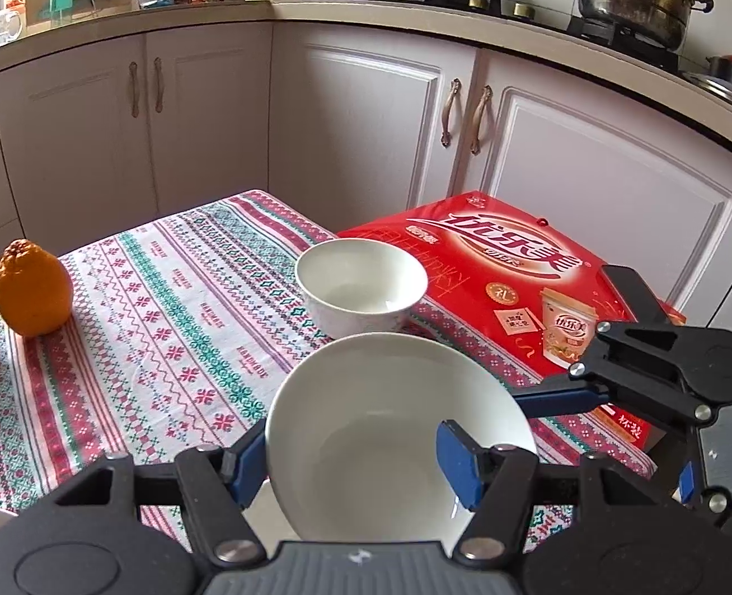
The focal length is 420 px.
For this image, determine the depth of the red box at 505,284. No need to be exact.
0.48 meters
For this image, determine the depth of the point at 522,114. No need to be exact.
0.68 meters
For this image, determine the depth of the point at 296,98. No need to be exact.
1.04 meters
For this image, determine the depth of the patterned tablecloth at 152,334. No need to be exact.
0.33 meters
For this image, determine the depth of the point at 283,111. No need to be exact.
1.10 meters
